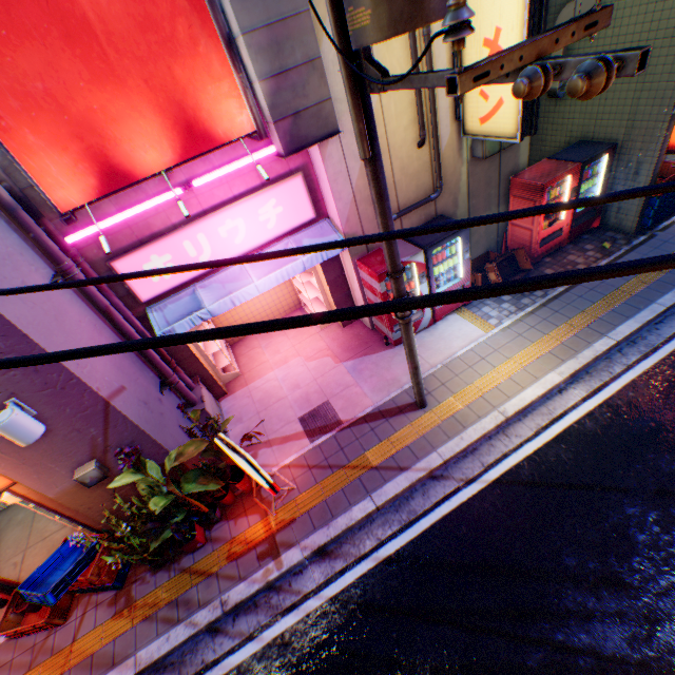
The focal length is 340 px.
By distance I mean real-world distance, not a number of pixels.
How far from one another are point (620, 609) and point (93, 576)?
7.42m

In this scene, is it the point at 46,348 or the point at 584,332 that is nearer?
the point at 46,348

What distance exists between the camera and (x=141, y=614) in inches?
211

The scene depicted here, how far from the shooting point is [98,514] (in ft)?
18.0

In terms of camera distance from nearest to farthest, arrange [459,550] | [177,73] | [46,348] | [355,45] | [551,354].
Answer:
[355,45] < [46,348] < [177,73] < [459,550] < [551,354]

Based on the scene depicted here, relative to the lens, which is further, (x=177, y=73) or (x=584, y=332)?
(x=584, y=332)

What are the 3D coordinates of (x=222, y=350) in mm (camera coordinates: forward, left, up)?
(8266, 2828, -323)

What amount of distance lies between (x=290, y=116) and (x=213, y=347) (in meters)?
5.39

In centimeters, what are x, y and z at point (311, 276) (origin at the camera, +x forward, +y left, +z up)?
(841, 64, 151)

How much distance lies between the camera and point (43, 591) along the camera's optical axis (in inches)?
203

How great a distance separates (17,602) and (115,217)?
671cm

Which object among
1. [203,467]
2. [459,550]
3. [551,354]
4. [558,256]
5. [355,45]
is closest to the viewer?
[355,45]

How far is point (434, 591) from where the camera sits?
15.5 ft

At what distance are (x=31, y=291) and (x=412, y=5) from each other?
277 centimetres

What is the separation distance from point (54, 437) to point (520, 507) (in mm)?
6717

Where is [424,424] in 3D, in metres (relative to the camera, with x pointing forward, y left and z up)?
(6.35, -1.64, -1.64)

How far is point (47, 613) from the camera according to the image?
17.7ft

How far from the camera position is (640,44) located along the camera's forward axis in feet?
21.8

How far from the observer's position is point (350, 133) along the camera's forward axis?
234 inches

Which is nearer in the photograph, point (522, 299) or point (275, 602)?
point (275, 602)

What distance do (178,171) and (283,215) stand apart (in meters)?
1.90

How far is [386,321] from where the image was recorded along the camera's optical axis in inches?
297

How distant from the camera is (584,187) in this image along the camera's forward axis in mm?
8242
